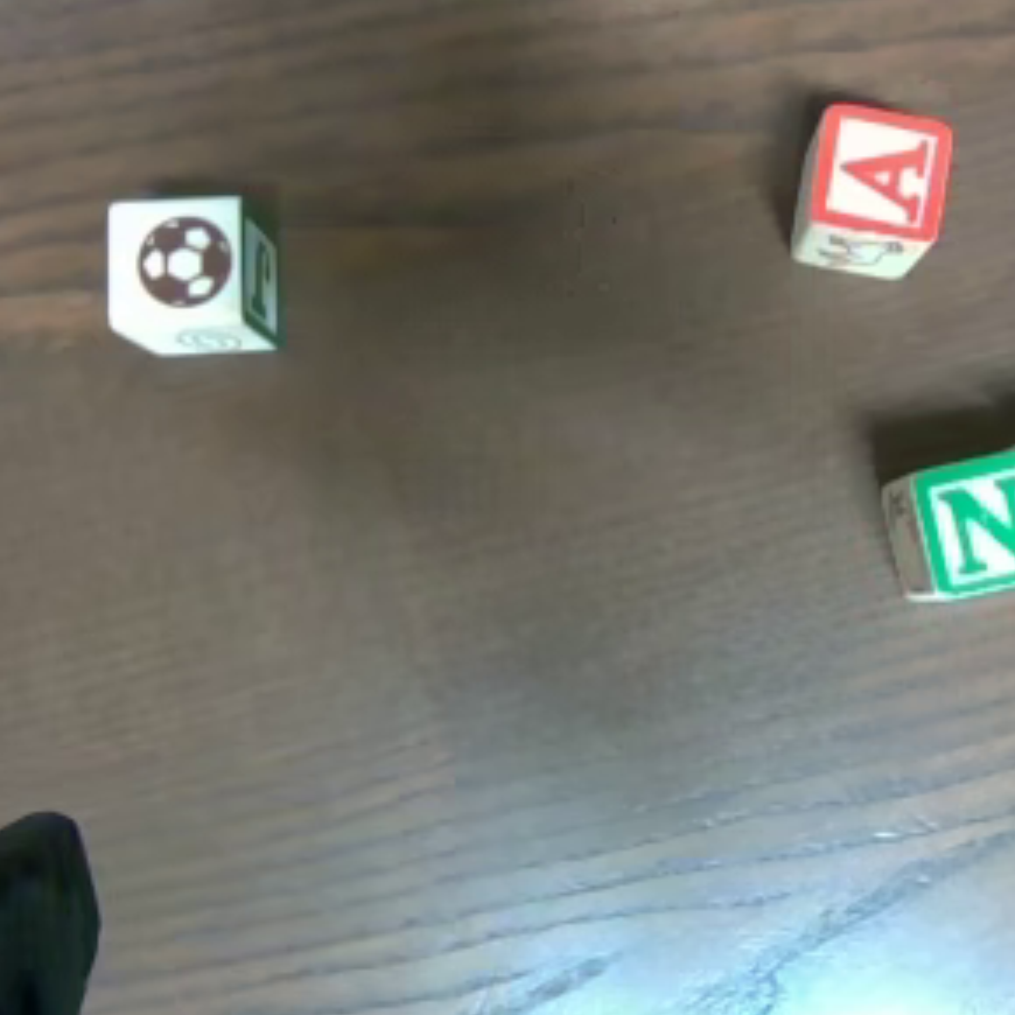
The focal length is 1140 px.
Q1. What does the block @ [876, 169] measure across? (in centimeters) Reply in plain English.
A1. Roughly 3.3 cm.

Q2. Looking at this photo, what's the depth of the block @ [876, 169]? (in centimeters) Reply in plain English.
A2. The block @ [876, 169] sits about 26.0 cm away.

